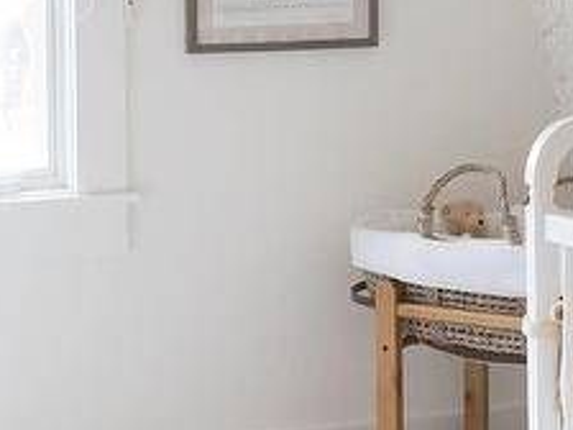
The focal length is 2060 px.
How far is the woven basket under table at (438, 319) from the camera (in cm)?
384.0
